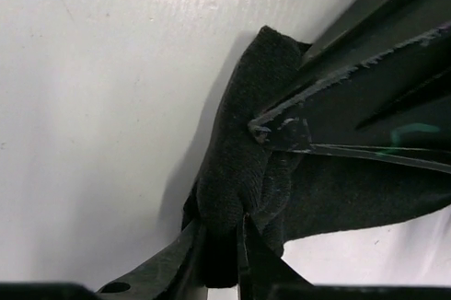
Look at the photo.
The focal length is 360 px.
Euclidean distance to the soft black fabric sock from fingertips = 4 centimetres.
